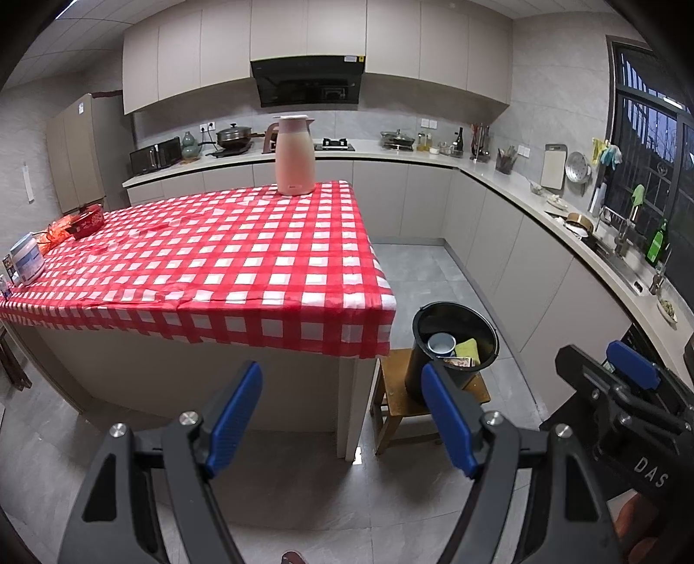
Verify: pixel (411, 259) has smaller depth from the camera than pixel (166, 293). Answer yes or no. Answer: no
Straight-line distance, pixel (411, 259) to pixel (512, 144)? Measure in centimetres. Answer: 147.2 centimeters
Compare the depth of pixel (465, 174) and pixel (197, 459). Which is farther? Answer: pixel (465, 174)
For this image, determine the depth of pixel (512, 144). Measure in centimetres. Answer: 169.0 centimeters
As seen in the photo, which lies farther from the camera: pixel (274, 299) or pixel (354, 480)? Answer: pixel (354, 480)
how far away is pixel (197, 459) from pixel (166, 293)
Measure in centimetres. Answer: 44.1 centimeters
